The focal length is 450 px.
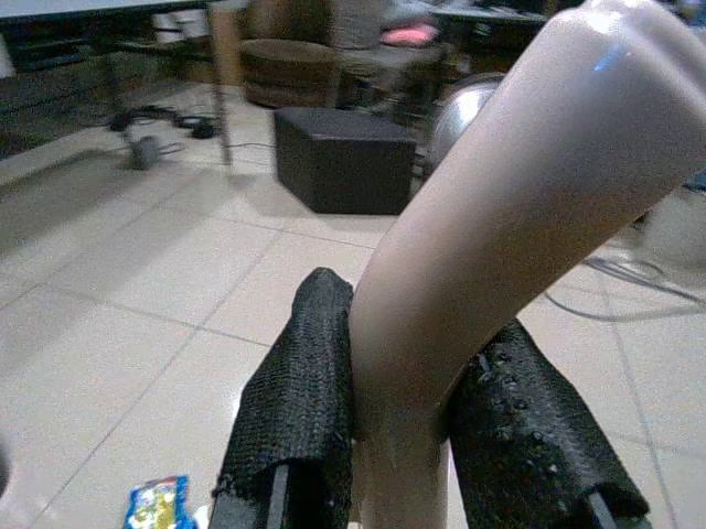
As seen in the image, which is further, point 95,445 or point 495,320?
point 95,445

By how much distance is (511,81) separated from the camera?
0.062 m

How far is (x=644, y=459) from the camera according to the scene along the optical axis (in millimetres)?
853

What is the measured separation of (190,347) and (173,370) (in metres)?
0.070

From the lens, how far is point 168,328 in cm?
107.1

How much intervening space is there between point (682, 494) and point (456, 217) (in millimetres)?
1029

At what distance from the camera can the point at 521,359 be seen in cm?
6.4

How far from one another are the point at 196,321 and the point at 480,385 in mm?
1116

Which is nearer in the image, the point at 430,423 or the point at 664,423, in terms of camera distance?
the point at 430,423

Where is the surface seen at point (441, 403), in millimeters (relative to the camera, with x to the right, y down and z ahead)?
(14, 22, 70)

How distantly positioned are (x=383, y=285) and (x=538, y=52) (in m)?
0.039

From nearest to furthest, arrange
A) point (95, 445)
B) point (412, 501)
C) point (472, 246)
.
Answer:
point (472, 246), point (412, 501), point (95, 445)

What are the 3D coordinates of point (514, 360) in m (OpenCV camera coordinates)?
(0.023, 0.014, 0.063)

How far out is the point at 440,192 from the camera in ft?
0.209

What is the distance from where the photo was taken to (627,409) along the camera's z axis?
938 mm

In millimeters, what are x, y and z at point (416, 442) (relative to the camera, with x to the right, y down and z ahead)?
(11, 30, 75)

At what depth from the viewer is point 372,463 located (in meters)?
0.080

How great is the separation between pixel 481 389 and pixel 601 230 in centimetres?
2.7

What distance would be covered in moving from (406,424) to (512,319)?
24mm

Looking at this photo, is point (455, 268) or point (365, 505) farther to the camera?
point (365, 505)

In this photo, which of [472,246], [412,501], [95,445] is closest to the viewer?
[472,246]

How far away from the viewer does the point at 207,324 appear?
42.93 inches

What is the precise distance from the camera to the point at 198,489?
29.97 inches
